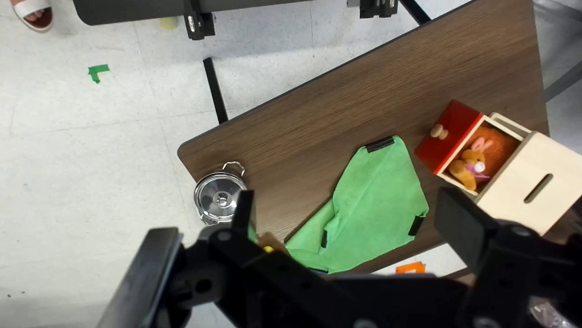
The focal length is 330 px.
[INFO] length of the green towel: 32cm
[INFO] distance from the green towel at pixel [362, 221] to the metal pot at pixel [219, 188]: 32cm
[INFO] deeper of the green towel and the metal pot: the green towel
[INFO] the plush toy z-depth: 56cm
